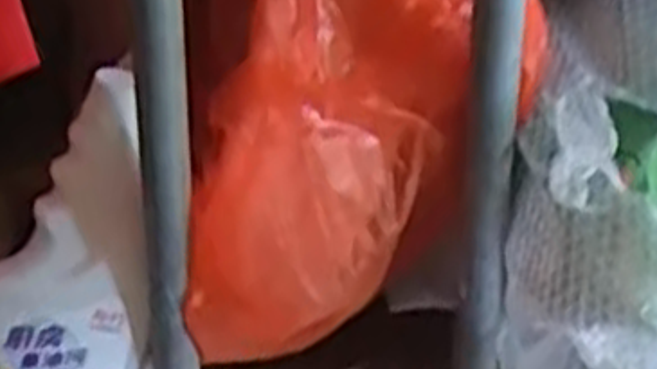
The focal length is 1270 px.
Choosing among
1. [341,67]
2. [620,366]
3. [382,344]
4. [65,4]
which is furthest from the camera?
[382,344]

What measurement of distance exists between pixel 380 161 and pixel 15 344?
0.186m

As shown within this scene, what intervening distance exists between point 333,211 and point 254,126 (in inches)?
1.94

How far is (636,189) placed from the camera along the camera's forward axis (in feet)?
1.693

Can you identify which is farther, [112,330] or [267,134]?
[112,330]

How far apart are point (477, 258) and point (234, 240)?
11.3cm

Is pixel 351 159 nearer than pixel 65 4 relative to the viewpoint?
Yes

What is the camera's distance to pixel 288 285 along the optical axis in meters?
0.542

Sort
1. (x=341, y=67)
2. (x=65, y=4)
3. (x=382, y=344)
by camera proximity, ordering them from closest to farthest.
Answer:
(x=341, y=67)
(x=65, y=4)
(x=382, y=344)

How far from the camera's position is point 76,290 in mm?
564

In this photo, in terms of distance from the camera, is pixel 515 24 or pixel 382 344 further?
pixel 382 344

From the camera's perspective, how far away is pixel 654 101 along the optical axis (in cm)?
52.5

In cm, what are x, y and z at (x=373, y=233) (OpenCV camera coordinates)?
(1.9, 2.1, 55.3)

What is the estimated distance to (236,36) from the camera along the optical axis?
1.800 ft

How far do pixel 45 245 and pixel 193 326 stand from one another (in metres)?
0.076

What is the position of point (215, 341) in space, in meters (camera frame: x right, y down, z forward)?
(-0.051, 0.071, 0.576)

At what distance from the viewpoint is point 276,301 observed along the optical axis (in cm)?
54.6

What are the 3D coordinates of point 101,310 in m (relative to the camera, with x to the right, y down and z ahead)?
(-0.103, 0.057, 0.575)

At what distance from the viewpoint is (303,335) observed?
1.873ft

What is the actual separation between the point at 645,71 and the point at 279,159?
6.14 inches

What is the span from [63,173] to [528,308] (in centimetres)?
21.0

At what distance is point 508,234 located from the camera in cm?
55.6

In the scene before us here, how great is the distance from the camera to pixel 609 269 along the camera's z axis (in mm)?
502
